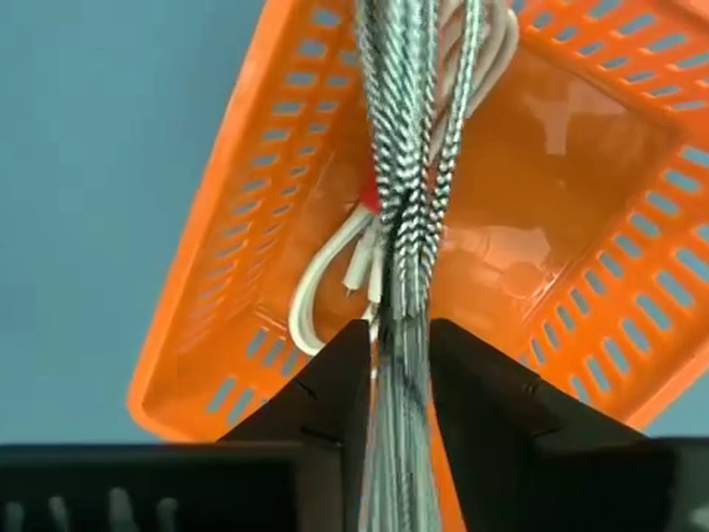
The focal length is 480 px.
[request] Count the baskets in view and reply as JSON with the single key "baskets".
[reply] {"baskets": 1}
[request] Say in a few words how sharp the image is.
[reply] Somewhat soft and blurry
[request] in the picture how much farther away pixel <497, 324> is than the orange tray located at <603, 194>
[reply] 23 millimeters
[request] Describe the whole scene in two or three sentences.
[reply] A black gripper holds a bundle of shiny silver, braided-looking strands above an orange plastic basket with slotted sides. Inside the basket is a white cable with a plug, with something red beside it. The basket rests on a plain blue-gray surface.
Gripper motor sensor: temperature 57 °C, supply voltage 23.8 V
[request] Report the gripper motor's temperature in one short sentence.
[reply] The gripper motor's temperature is 57 °C.
